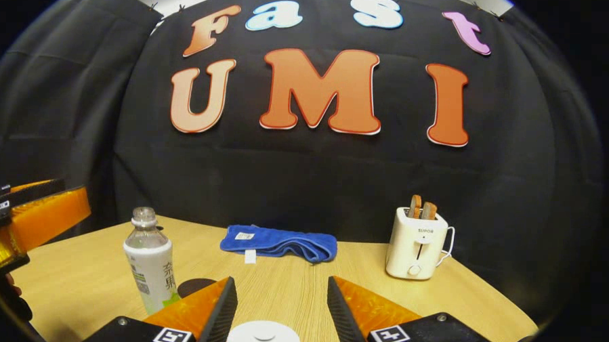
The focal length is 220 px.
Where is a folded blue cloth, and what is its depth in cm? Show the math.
Position in the image: (280, 244)
Edges: (223, 237), (337, 250)
Size in the image = √((337 − 223)² + (250 − 237)²) = 115 px
True size ≈ 36.8 cm
Depth = focal length × true size / size in the image = 220 × 36.8 / 115 = 70.4 cm
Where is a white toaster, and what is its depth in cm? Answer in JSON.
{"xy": [416, 250], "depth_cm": 42.7}
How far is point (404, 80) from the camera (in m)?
0.491
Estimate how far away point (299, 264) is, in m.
0.589
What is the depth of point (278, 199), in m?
0.734
